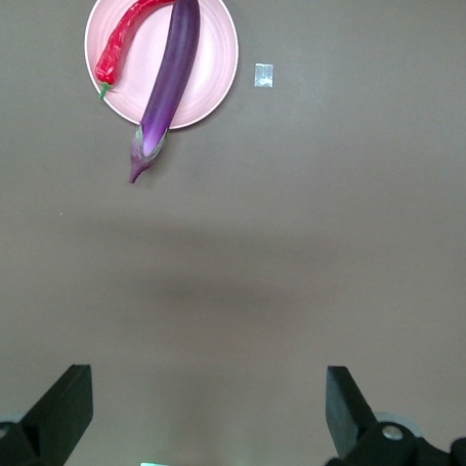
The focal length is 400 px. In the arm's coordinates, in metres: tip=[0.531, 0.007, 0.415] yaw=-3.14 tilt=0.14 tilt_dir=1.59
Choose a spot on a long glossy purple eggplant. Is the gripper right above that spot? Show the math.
Long glossy purple eggplant: pixel (181, 46)
Where the gripper would land: (227, 202)
Offset right in the image ≈ -0.051 m
Offset up in the image ≈ 0.204 m
Image right, in the arm's axes = (cos(yaw), sin(yaw)) = (cos(-3.14), sin(-3.14)) = (-1.000, -0.002)
Image up, in the arm's axes = (-sin(yaw), cos(yaw)) = (0.002, -1.000)
Move = offset right × image right + offset up × image up = -0.051 × (-1.000, -0.002) + 0.204 × (0.002, -1.000) = (0.051, -0.204) m
Goal = tip + move = (0.531, 0.007) + (0.051, -0.204) = (0.582, -0.197) m
Distance to move = √(0.051² + (-0.204)²) = 0.210 m
Lined up (within 0.02 m)? 0.210 ≥ 0.02, so no
